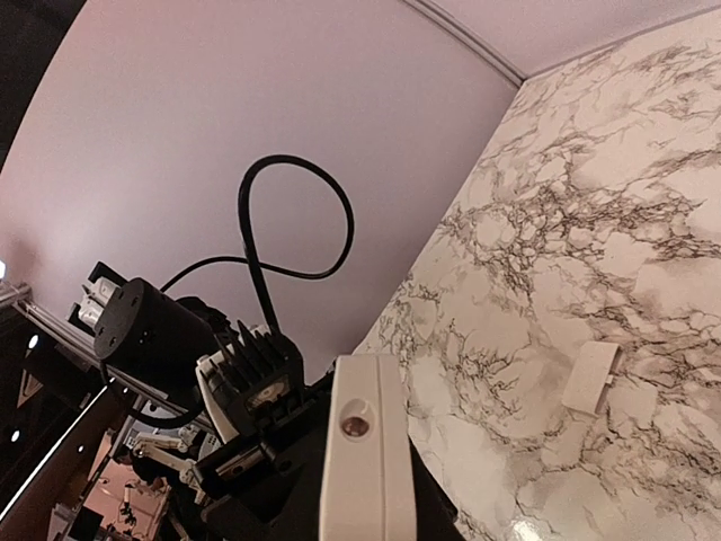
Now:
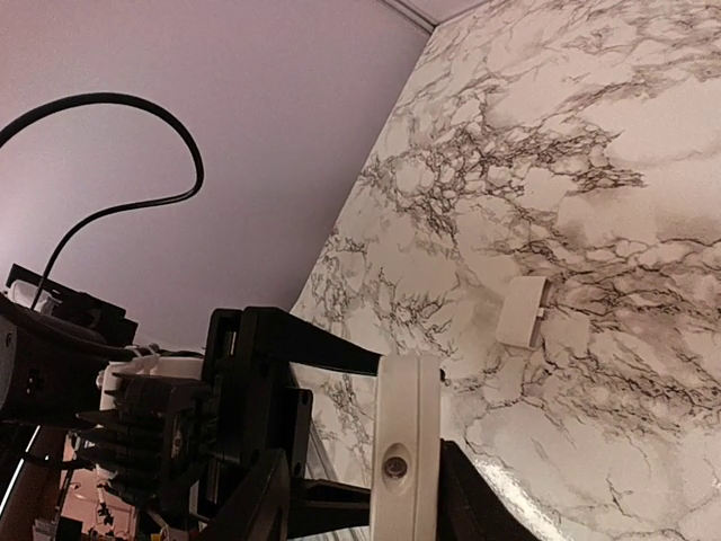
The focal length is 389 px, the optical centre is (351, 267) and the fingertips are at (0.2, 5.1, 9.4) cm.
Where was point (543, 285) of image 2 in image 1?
[615, 352]
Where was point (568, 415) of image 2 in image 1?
[623, 485]
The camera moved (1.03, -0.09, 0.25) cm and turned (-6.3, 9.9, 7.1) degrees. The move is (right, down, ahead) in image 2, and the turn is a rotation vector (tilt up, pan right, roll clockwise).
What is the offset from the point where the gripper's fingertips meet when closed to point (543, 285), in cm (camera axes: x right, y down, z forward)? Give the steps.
Match in image 1: (615, 352)
Lens distortion: too large to triangulate
Estimated depth ≈ 26.0 cm
Right of the camera ≈ 14.0 cm
Down from the camera ≈ 1.3 cm
Offset = (right, down, depth) - fingertips = (14.0, 1.3, 26.0) - (0.2, 5.1, 9.4) = (13.8, -3.8, 16.6) cm
Would the fingertips close on that exact spot? no
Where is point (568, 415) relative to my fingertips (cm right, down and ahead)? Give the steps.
Match in image 1: (623, 485)
Lens distortion: too large to triangulate
Estimated depth ≈ 21.0 cm
Right of the camera ≈ 13.9 cm
Down from the camera ≈ 9.4 cm
Offset = (right, down, depth) - fingertips = (13.9, 9.4, 21.0) - (0.2, 5.1, 9.4) = (13.7, 4.3, 11.6) cm
Would the fingertips close on that exact spot? no
